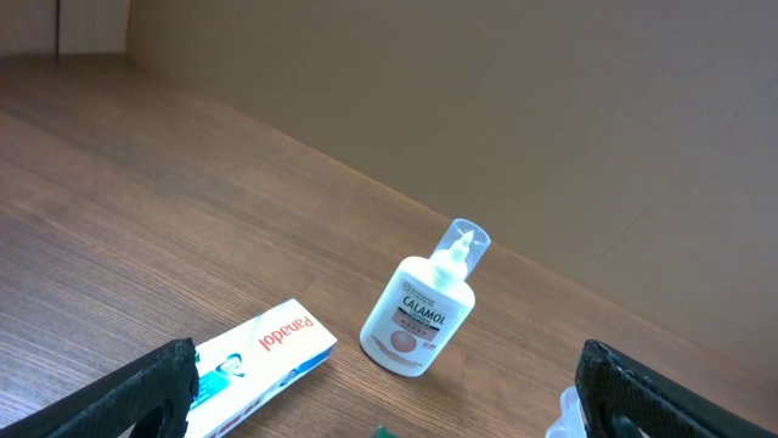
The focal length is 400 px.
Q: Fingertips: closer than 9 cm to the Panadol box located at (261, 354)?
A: no
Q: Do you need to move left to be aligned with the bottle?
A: no
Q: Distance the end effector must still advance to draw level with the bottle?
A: around 15.9 cm
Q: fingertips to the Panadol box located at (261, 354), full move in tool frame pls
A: left by 8.1 cm; down by 11.5 cm; forward by 11.7 cm
